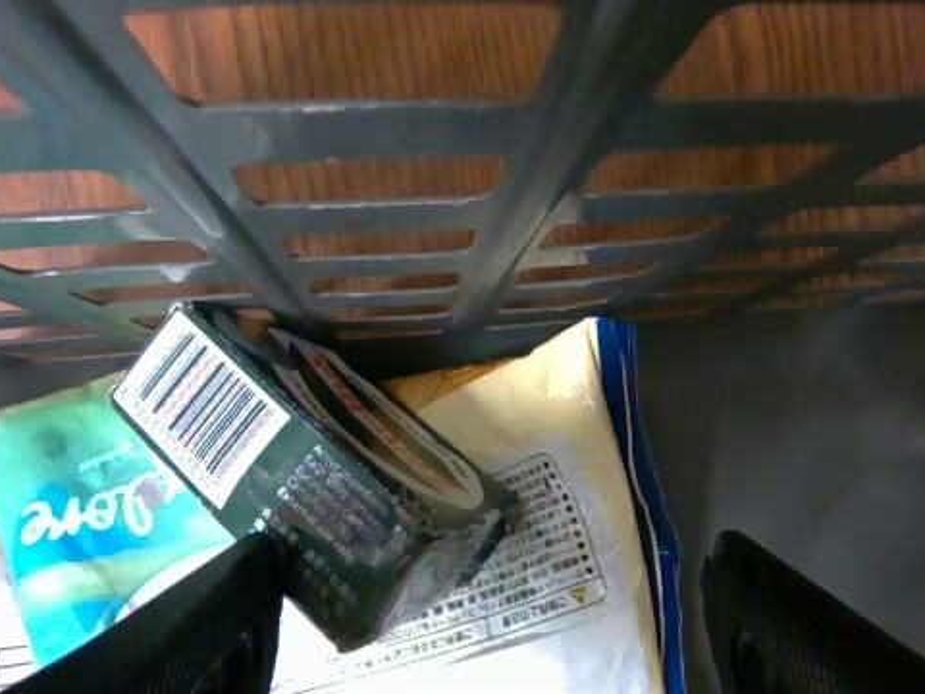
sideways move to the white barcode label at pixel (185, 394):
5.1cm to the left.
left or right from the jaws to the teal packet at pixel (108, 531):
Left.
up-down alignment to the white barcode label at pixel (185, 394), tool frame:
1.8cm up.
approach-axis distance from fingertips to the white barcode label at pixel (185, 394):
2.1cm.
